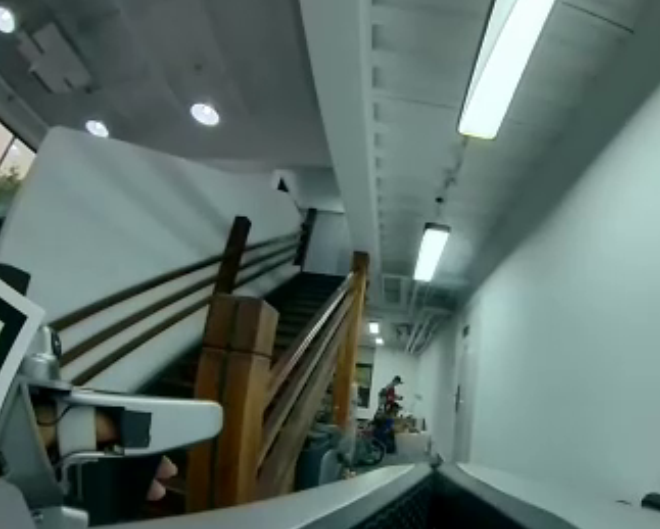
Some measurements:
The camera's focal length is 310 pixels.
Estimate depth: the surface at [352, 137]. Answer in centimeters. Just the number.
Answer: 173
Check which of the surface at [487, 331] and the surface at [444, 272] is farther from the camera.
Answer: surface at [444, 272]
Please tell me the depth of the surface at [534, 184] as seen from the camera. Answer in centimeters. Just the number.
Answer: 179
